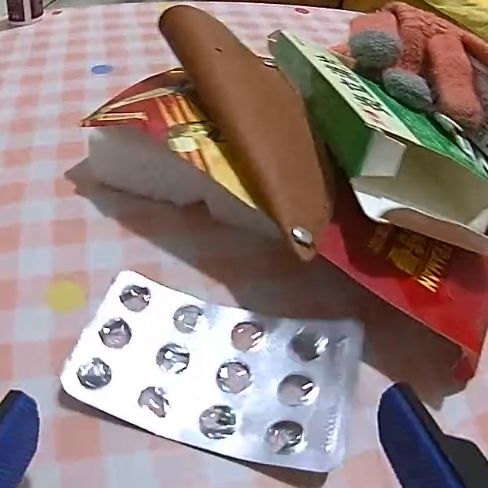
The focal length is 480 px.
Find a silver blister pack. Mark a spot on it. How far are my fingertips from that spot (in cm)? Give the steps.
Where the fingertips would meet: pixel (206, 396), depth ≈ 13.1 cm
Silver blister pack: pixel (217, 384), depth ≈ 15.7 cm
Forward = object depth - fingertip depth = 15.7 - 13.1 = 2.6 cm
Right of the fingertips ≈ 0.4 cm
Down from the fingertips ≈ 0.3 cm
Distance = sqrt(forward^2 + right^2 + down^2) = sqrt(2.6^2 + 0.4^2 + 0.3^2) = 2.6 cm
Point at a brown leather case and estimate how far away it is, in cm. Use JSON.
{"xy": [256, 137], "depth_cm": 17.7}
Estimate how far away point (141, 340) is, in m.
0.164
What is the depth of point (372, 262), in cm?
16.5
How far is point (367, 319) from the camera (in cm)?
17.9
